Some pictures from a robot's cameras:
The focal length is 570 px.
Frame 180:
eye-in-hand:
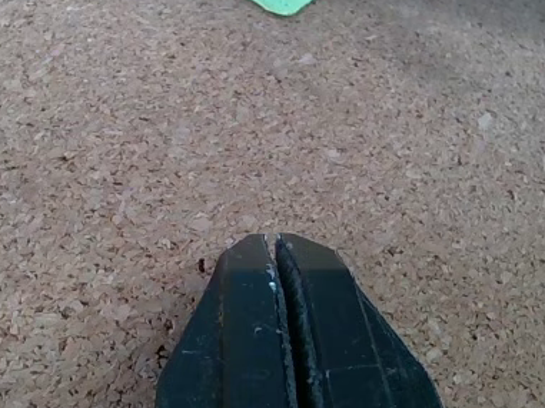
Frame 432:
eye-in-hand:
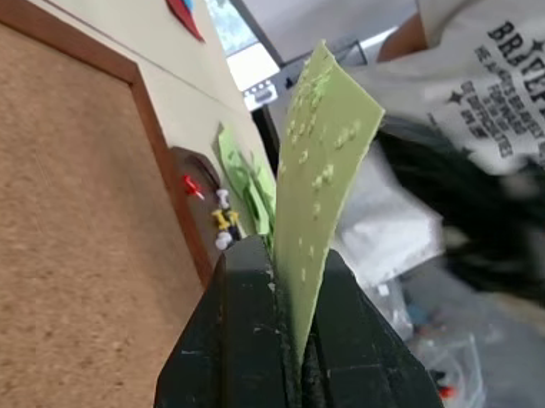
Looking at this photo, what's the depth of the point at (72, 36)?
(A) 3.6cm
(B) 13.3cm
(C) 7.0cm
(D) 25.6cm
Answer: D
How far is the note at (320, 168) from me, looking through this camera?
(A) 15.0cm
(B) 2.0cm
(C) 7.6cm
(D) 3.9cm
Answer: C
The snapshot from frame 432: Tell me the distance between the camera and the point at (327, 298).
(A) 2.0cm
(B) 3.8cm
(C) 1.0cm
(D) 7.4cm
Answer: D
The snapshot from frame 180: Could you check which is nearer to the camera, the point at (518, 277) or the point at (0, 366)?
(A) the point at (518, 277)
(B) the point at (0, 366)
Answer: B
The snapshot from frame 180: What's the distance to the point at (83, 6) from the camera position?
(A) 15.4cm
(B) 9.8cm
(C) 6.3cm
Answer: A
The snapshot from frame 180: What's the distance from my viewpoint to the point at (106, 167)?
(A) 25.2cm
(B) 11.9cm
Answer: B
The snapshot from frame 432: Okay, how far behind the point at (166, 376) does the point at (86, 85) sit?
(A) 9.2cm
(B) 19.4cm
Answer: B
